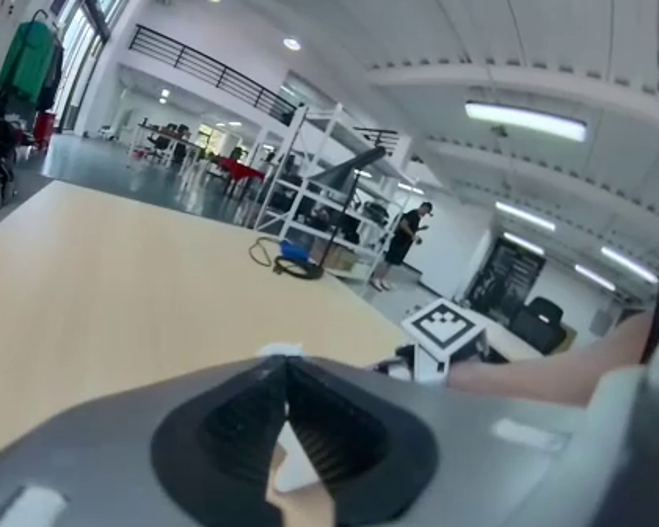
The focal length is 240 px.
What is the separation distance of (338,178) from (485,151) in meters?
3.81

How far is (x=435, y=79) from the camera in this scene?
194.5cm

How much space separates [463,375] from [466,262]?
20.969ft

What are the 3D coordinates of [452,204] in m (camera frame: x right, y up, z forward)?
(3.153, 1.420, 5.712)

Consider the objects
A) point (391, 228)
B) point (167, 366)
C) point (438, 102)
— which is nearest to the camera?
point (167, 366)

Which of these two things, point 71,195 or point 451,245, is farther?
point 451,245

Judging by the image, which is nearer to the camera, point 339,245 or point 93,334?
point 93,334

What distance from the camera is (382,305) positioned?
345.7 centimetres

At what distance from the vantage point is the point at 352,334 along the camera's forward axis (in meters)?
0.57

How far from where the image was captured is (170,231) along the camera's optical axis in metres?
0.57

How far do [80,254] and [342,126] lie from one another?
2.40 metres

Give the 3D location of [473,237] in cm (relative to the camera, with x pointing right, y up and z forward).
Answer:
(356.4, 57.3, 556.3)

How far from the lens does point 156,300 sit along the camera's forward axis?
1.056 ft

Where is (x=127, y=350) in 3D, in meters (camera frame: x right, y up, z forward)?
(-0.237, -0.114, 0.216)

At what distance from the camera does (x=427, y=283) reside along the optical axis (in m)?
6.26

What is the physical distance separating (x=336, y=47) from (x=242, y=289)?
297.4 centimetres

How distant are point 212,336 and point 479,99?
10.766 ft

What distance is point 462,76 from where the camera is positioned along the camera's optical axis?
172.4 cm

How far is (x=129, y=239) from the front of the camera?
16.49 inches

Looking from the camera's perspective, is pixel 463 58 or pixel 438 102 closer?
pixel 463 58

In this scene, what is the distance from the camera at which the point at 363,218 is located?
3048 mm

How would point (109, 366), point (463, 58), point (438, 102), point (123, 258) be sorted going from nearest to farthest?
point (109, 366), point (123, 258), point (463, 58), point (438, 102)

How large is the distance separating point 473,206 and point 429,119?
123.13 inches
